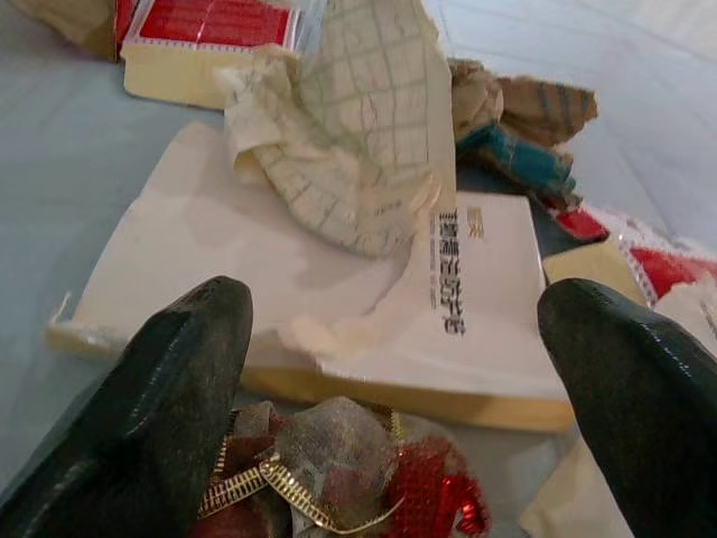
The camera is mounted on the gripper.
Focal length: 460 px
Seen from the camera, which is farther off, the checked crumpled paper at (360, 136) or the point at (566, 27)?

point at (566, 27)

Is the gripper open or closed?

The gripper is open.

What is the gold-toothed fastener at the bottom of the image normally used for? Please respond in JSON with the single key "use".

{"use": "opening and closing fabric items such as bags or garments"}

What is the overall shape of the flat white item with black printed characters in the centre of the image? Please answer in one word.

Rectangular

From where the camera is, is the point at (545, 261) the more distant one compared to the point at (382, 311)? Answer yes or no.

Yes

